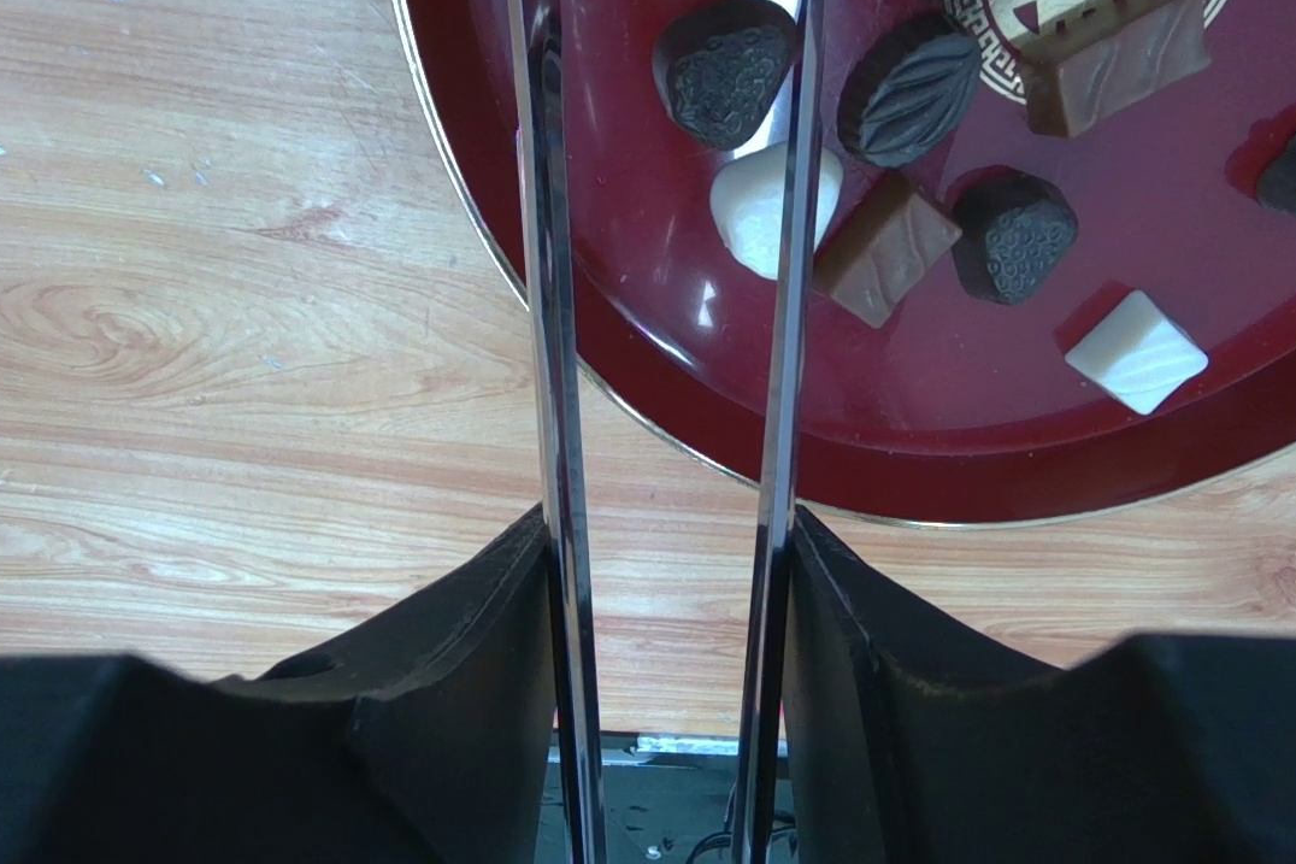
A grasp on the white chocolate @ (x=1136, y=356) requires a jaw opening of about 1.1 inches.
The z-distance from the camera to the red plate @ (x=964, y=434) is 9.7 inches.
